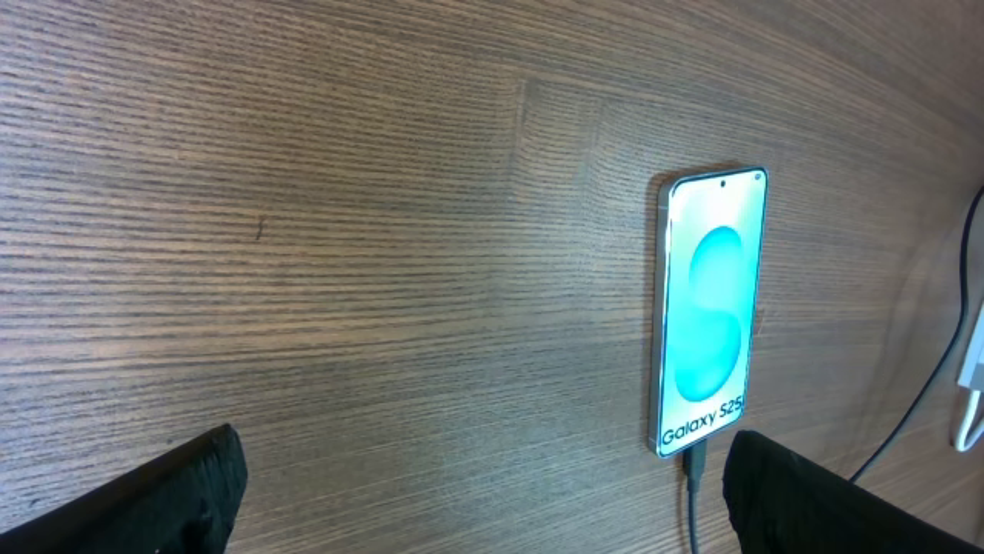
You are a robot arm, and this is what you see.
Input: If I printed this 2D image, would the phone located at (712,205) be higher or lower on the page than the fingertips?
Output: higher
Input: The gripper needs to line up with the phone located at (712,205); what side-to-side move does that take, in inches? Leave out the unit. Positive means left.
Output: -4.0
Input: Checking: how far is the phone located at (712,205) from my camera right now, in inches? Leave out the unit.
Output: 9.1
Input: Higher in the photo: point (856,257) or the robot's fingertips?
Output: point (856,257)
